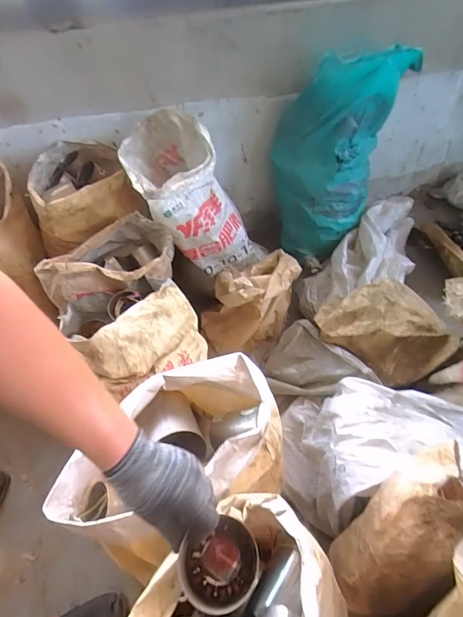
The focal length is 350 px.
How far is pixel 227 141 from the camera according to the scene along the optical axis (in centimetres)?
138.0

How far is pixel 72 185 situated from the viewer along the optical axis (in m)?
1.11

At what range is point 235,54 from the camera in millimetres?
1168

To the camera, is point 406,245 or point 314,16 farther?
point 406,245

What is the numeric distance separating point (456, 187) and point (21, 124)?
1.96 meters

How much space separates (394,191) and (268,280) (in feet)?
3.92

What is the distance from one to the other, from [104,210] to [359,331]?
0.88m

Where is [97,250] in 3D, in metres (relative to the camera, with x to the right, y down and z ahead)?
(-0.436, -0.188, 1.141)

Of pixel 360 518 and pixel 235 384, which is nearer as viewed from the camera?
pixel 235 384

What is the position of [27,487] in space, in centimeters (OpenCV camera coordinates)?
(-64.0, 56.2, 109.9)

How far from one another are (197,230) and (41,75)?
0.70 m

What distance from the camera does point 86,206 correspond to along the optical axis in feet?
3.39

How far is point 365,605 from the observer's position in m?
0.74

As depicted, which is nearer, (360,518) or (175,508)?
(175,508)

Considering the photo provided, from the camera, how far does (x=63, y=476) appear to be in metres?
0.61

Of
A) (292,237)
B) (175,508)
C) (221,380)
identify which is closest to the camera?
(175,508)

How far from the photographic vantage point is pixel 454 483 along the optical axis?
0.62 meters

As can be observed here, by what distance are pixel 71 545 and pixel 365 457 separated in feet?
2.88

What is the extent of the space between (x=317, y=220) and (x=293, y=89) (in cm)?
49.6

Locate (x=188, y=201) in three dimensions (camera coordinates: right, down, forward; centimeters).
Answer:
(-12.8, -31.6, 103.6)

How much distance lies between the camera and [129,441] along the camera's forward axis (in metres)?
0.40

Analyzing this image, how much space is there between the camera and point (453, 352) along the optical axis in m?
1.11

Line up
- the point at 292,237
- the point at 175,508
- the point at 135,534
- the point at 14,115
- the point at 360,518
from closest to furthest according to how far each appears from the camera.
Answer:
the point at 175,508, the point at 135,534, the point at 360,518, the point at 14,115, the point at 292,237
